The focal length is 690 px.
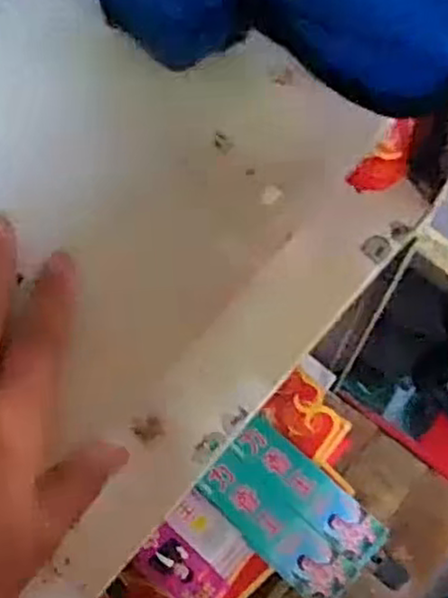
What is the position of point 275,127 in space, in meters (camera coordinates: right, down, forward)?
(0.023, -0.075, 0.342)

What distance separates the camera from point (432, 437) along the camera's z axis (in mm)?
1226

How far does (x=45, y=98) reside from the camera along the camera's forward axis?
0.349m

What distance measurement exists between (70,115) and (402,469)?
0.886 meters

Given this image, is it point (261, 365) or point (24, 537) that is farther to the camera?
point (261, 365)

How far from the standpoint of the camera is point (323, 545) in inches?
35.35

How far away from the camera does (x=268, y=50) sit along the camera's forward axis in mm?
355

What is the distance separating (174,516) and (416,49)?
2.341 ft

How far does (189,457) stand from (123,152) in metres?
0.326

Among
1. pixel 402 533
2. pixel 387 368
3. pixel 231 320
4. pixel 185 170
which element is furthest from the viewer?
pixel 387 368

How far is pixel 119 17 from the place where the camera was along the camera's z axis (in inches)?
14.22

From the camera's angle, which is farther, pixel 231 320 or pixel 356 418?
pixel 356 418

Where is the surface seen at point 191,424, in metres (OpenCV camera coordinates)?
(-0.029, 0.110, 0.595)

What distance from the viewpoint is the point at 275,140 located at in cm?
33.8

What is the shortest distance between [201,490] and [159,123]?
2.305 ft

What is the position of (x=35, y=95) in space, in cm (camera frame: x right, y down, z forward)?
(-9.0, -9.3, 34.9)

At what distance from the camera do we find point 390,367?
1.281 m

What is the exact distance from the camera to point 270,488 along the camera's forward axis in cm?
94.4

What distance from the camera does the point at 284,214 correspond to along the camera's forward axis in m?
0.343

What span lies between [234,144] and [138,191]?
0.159 feet

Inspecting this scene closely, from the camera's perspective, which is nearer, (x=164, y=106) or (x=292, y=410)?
(x=164, y=106)

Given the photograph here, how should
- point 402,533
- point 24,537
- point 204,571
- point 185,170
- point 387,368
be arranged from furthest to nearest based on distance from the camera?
1. point 387,368
2. point 402,533
3. point 204,571
4. point 185,170
5. point 24,537

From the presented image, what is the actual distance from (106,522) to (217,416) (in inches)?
5.27
